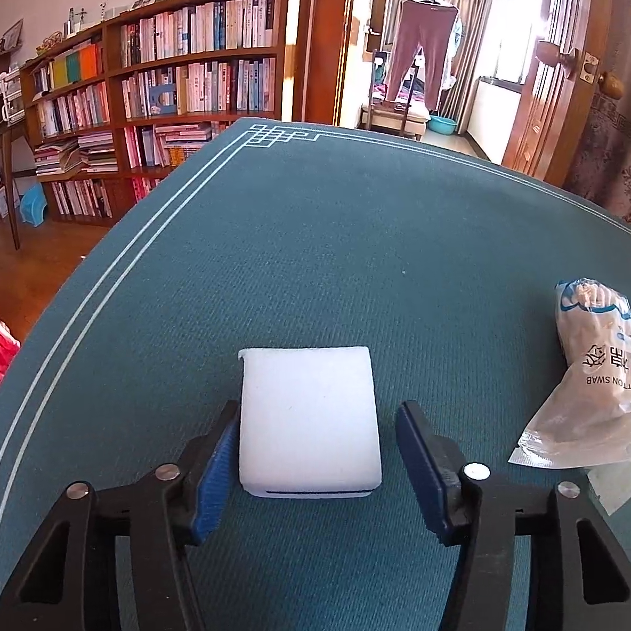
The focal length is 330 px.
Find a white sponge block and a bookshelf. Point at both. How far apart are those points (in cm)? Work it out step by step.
White sponge block: at (309, 425), depth ≈ 9.9 cm
Bookshelf: at (285, 59), depth ≈ 78.6 cm
Offset in the image plane ≈ 87.2 cm
Depth offset = 78.6 − 9.9 = 68.7 cm
Distance = √(offset in the image plane² + depth offset²) = √(87.2² + 68.7²) = 111.0 cm
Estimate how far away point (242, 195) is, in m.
0.23
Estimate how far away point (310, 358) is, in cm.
11.4
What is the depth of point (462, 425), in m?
0.13
